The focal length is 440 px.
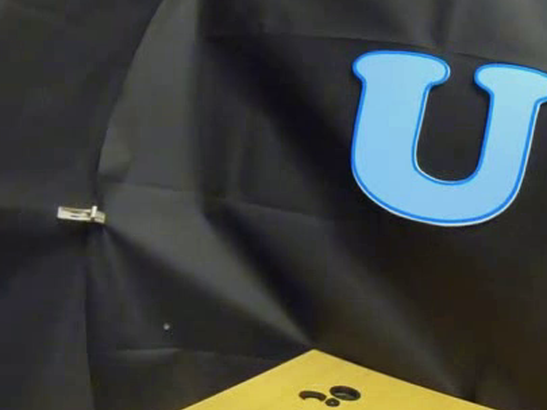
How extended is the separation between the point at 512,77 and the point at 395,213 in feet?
1.061

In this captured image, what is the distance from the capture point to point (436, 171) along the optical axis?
0.648m

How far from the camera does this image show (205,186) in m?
0.844

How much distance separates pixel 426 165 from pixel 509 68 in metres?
0.234

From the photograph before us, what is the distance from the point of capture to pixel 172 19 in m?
0.820

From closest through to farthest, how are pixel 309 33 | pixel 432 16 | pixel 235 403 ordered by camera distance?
pixel 235 403 → pixel 432 16 → pixel 309 33

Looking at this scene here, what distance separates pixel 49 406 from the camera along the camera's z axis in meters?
0.673

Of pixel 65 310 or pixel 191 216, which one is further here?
pixel 191 216

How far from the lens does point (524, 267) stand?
581 mm

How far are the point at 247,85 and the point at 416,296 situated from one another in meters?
0.551

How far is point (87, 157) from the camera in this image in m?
0.746

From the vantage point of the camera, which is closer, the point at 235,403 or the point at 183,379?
the point at 235,403

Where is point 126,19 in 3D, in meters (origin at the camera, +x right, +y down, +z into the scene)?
(-0.309, -0.423, 0.748)

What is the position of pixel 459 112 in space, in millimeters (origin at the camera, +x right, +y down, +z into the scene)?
(281, -179, 632)

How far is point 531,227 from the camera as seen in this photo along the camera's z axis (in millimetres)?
574

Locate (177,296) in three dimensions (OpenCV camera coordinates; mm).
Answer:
(-193, 191, 818)

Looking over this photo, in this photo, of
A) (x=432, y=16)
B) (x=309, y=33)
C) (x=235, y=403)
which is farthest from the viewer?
(x=309, y=33)

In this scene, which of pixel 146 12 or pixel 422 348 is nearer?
pixel 422 348

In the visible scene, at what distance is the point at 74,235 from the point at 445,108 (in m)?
0.674

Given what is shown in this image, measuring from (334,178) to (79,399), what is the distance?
68.6 centimetres

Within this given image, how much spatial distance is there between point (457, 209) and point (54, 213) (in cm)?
67.7

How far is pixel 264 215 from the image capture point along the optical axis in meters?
0.796

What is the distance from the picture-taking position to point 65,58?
671mm
